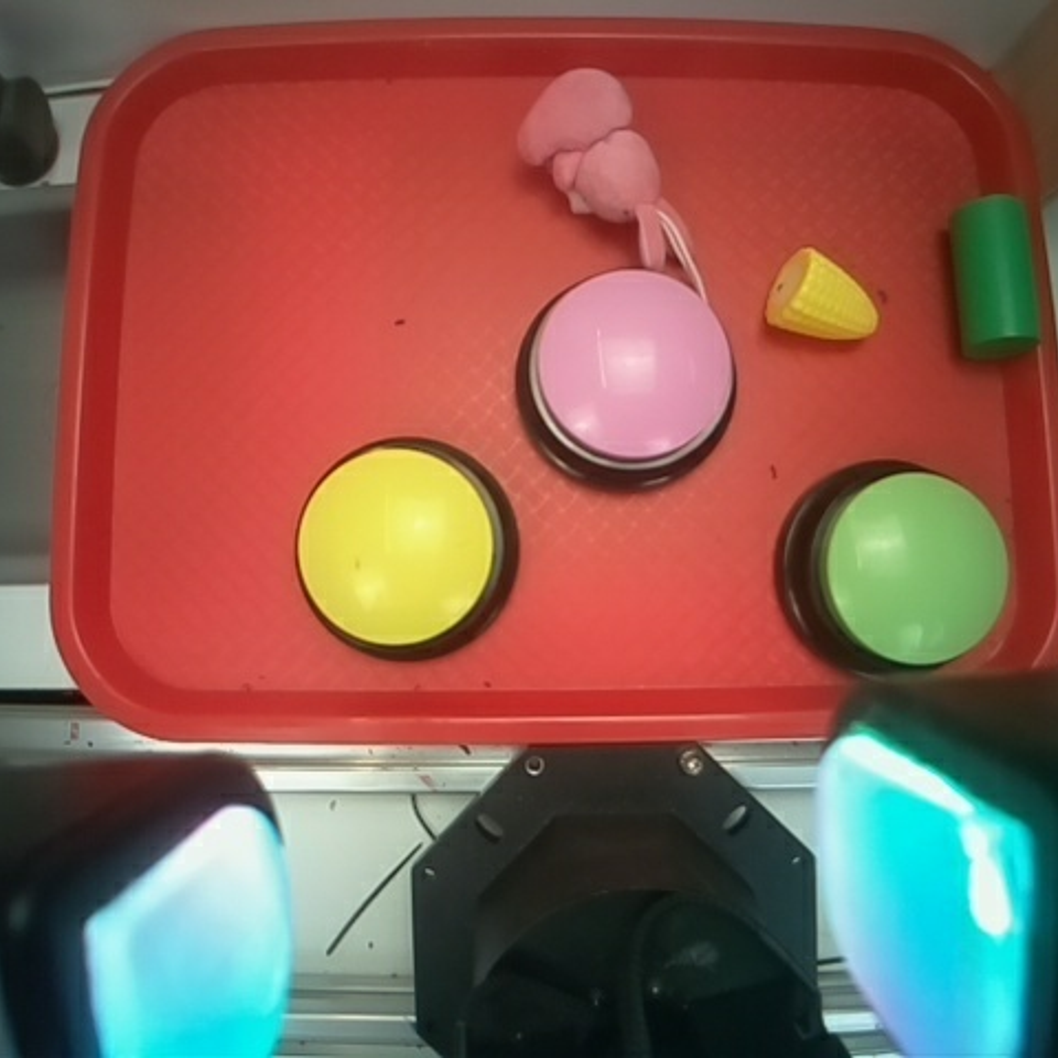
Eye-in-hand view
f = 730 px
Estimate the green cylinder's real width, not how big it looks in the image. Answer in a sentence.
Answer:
The real width of the green cylinder is roughly 0.030 metres.
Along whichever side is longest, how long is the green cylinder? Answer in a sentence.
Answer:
At full length, the green cylinder measures close to 0.065 metres.
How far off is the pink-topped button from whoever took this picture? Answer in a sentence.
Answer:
The pink-topped button appears at a camera distance of 0.258 metres.
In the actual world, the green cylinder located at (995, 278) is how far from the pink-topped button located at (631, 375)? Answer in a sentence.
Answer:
The distance of the green cylinder from the pink-topped button is about 0.155 metres.
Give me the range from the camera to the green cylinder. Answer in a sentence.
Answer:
The distance from the camera to the green cylinder comes out to 0.278 metres.
